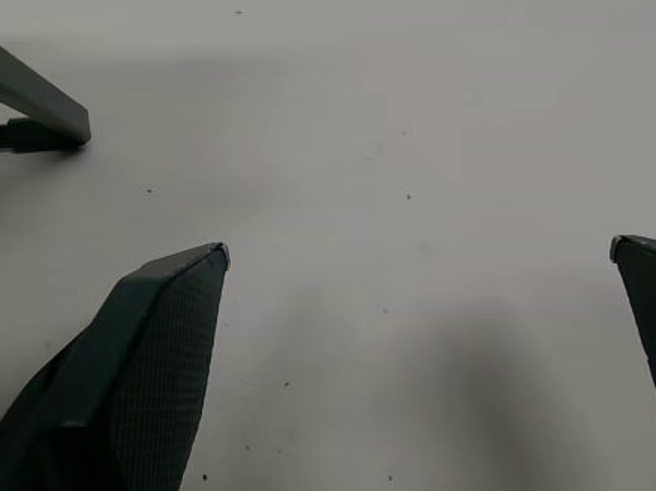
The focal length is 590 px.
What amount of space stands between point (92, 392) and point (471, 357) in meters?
0.093

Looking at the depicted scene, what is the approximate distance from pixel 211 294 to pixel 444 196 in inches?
3.87

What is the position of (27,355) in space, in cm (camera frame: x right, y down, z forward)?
(-6.6, 2.4, 13.4)

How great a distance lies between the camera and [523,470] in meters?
0.117

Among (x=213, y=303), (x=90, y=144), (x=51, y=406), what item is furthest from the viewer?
(x=90, y=144)

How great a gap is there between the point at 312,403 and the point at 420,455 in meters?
0.025

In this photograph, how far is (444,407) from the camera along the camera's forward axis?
0.418ft

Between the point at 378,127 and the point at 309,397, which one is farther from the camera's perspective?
the point at 378,127

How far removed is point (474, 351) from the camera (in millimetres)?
137

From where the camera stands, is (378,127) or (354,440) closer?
(354,440)

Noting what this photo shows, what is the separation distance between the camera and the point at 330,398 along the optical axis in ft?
0.421

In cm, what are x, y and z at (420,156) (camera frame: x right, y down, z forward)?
(3.0, -2.9, 19.2)

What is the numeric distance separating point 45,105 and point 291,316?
88mm

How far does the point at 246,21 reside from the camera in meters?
0.264

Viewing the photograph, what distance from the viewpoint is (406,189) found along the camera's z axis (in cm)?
18.0

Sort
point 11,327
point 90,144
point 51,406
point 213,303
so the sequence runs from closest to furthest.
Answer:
point 51,406 < point 213,303 < point 11,327 < point 90,144

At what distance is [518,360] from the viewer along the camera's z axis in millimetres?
135

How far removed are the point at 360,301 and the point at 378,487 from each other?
45 millimetres

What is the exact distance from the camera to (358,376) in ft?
0.435

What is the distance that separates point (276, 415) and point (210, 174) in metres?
0.085

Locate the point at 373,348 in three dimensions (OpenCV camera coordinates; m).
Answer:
(0.011, 0.024, 0.138)

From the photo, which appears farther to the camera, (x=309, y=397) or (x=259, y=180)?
(x=259, y=180)

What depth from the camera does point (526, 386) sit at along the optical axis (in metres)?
0.130
